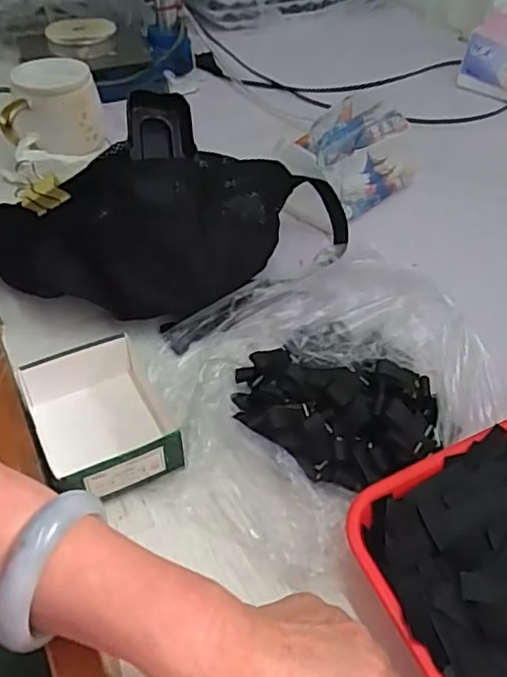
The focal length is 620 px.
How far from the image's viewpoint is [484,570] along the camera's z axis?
347 mm

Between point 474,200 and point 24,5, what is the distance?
631 millimetres

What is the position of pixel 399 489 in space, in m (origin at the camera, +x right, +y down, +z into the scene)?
(0.088, 0.091, 0.373)

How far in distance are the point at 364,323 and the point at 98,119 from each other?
410mm

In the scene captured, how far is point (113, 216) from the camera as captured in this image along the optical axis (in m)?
0.456

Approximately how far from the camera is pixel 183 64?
2.733 feet

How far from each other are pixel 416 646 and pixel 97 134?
1.923 feet

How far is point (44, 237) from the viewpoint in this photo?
50.0 centimetres

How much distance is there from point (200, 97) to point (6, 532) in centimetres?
66.9

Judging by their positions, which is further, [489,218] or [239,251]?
[489,218]

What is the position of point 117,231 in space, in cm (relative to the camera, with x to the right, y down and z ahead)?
(-10.1, -8.0, 46.3)

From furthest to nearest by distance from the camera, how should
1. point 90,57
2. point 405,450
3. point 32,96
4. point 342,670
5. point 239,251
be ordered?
point 90,57 > point 32,96 > point 239,251 > point 405,450 > point 342,670

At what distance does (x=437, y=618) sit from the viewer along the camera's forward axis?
329 millimetres

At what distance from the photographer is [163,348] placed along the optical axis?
49.2cm

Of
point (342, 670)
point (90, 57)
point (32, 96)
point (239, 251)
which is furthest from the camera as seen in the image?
point (90, 57)

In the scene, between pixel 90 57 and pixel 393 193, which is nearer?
pixel 393 193

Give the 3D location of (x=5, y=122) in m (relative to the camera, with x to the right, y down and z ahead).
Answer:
(-0.252, -0.220, 0.632)

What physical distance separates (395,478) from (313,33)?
2.853 feet

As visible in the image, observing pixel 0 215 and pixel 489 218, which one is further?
pixel 489 218

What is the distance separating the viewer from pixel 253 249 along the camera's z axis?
503 millimetres

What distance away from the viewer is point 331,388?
1.395ft

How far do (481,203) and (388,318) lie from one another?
304mm

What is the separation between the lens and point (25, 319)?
53.4 centimetres
